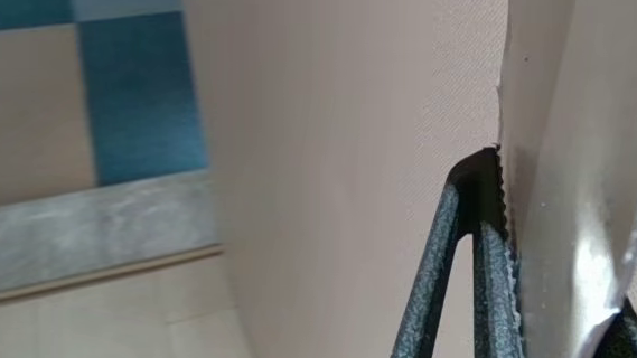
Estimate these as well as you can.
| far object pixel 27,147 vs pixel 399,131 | Pixel 27,147. |
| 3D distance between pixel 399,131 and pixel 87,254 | 1.13 metres. |
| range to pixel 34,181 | 1.51 metres. |
